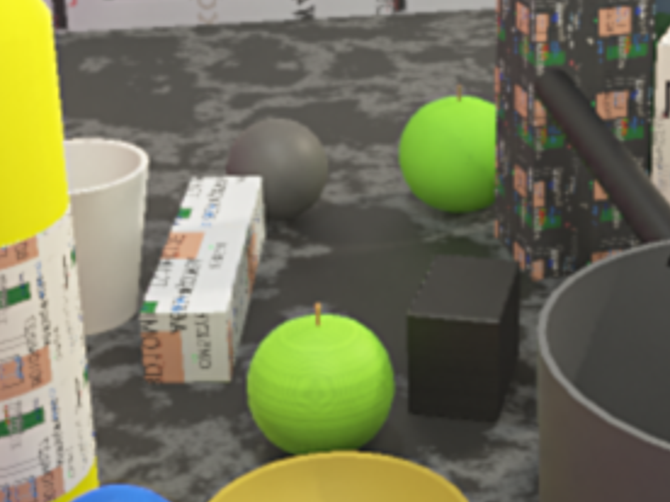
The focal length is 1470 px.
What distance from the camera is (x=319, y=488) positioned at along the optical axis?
0.655 m

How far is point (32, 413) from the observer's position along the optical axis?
1.936 ft

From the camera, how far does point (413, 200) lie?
998mm

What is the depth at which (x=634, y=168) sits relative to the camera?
0.690 metres

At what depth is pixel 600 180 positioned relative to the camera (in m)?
0.701

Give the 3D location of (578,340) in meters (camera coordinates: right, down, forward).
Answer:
(0.103, 0.038, 0.620)

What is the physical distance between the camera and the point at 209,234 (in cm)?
85.1

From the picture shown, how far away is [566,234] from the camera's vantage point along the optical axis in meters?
0.867

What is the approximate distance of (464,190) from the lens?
0.939 meters
